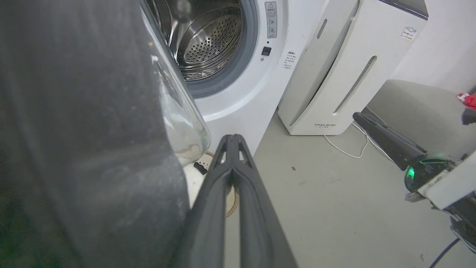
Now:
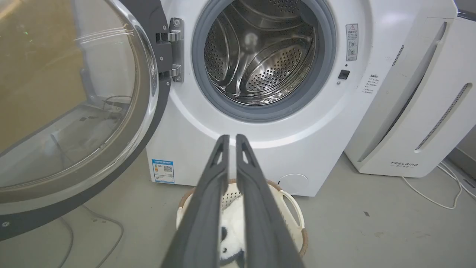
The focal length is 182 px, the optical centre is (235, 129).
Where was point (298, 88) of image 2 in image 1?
[230, 62]
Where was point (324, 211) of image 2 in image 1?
[259, 170]
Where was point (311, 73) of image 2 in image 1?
[238, 49]
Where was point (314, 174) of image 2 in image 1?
[249, 141]
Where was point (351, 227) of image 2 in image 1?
[281, 180]
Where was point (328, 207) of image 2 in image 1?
[263, 166]
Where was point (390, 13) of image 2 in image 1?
out of view
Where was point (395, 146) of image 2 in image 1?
[317, 111]
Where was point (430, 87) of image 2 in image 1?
[344, 60]
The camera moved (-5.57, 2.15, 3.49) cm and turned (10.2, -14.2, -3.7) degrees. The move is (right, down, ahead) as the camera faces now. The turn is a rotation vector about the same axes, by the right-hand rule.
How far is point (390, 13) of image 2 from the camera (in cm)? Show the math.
Same point in image 1: out of view, so can't triangulate
Depth by eye ~ 35.5 cm
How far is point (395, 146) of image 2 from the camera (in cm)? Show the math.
Same point in image 1: (317, 111)
Lens distortion: too large to triangulate
Depth by eye ~ 75.0 cm
